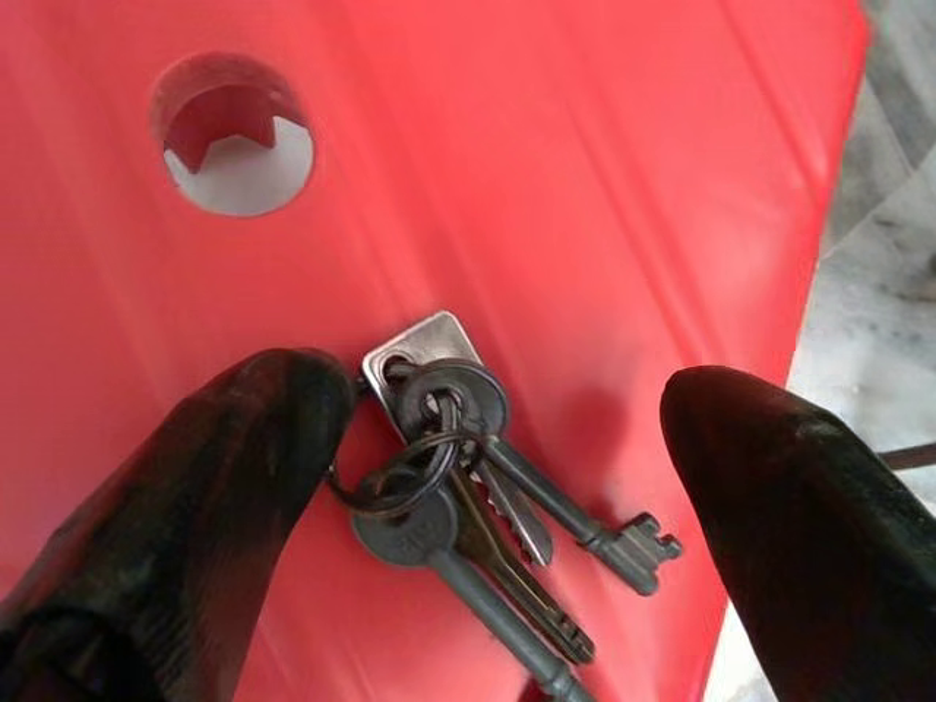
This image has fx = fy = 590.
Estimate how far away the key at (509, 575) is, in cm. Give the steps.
Actual size ≈ 3.4 cm
Edge pixels: (458, 507), (575, 663)
Size in the image = √((575 - 458)² + (663 - 507)²) = 195 px
Distance from the camera = focal length × actual size / size in the image = 590 × 3.4 / 195 = 10.3 cm
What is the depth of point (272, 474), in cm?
7.3
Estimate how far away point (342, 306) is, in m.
0.111
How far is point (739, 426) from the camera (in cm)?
7.8
